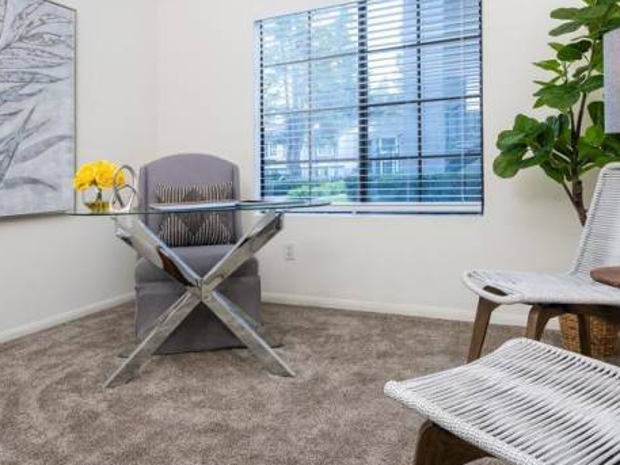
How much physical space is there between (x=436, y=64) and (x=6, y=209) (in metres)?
2.74

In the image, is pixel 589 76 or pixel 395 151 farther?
pixel 395 151

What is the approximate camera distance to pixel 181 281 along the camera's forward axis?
2.51 metres

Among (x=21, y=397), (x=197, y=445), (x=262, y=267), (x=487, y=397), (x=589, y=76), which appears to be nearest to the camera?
(x=487, y=397)

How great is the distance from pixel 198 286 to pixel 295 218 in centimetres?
151

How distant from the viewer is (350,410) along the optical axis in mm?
2147

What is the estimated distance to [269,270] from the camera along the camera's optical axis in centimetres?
405

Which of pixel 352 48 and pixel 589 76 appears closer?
pixel 589 76

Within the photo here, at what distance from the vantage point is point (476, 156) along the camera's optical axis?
3442 mm

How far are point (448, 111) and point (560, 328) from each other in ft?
4.68

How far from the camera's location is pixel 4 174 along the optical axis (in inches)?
119

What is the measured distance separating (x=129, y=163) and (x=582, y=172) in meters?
2.93

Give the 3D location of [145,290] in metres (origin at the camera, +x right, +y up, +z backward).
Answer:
(-0.85, -0.30, -2.83)

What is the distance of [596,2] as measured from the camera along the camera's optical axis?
2.59 m

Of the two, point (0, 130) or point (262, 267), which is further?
point (262, 267)

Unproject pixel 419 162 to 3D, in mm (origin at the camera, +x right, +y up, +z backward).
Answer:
(707, 463, -3617)

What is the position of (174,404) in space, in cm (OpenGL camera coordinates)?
(-54, -68, -218)

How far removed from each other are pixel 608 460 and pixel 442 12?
3133mm

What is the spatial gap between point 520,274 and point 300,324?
4.85 feet

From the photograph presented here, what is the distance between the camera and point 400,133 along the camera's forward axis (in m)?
3.65

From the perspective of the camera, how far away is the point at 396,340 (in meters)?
3.04

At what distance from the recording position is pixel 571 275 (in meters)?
2.30

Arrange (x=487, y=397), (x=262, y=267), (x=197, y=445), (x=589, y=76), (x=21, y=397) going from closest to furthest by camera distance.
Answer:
(x=487, y=397)
(x=197, y=445)
(x=21, y=397)
(x=589, y=76)
(x=262, y=267)
